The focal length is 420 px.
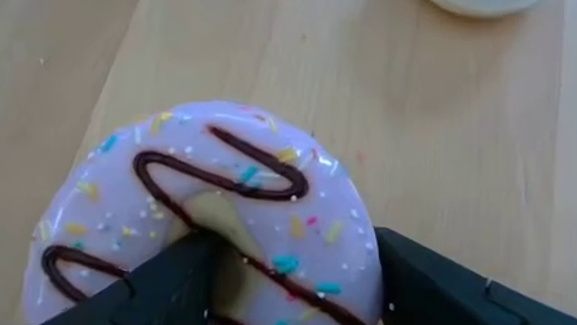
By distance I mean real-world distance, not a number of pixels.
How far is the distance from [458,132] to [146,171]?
96 mm

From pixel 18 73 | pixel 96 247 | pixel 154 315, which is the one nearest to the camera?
pixel 154 315

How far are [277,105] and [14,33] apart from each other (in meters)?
0.095

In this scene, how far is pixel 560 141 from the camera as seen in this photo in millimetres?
135

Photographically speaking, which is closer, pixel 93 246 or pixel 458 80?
pixel 93 246

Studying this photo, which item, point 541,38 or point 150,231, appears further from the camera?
point 541,38

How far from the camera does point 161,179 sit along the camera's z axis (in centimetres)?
8.7

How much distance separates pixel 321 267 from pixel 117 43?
10.4 centimetres

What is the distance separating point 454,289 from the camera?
0.072 m

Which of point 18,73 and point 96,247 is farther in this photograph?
point 18,73

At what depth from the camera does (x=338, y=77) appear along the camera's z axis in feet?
0.455

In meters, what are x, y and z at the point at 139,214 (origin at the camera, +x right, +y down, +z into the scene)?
(-0.032, 0.011, 0.086)

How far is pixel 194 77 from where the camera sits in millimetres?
136

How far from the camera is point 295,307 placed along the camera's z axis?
0.083 meters

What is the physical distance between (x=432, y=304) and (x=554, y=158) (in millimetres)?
83

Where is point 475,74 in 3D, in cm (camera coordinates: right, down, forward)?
(6.0, -2.9, 14.1)

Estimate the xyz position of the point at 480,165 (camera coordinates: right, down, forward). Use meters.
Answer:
(0.058, 0.001, 0.131)

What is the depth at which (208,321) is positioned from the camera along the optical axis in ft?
0.235

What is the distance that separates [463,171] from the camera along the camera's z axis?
130 mm

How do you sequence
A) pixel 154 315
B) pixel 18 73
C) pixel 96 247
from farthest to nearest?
1. pixel 18 73
2. pixel 96 247
3. pixel 154 315

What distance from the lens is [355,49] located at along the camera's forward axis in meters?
0.142

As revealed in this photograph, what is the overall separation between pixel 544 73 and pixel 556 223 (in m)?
0.050

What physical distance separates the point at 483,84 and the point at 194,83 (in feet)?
0.306
